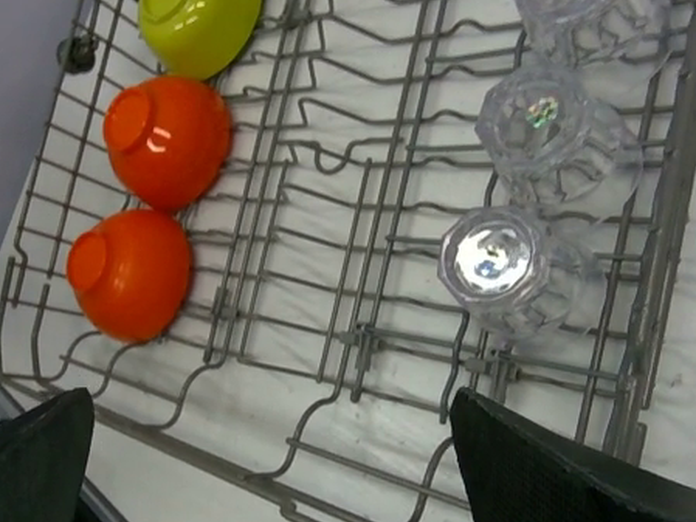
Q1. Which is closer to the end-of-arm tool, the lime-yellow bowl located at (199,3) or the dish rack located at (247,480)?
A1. the dish rack

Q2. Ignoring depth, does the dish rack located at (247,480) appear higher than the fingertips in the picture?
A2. no

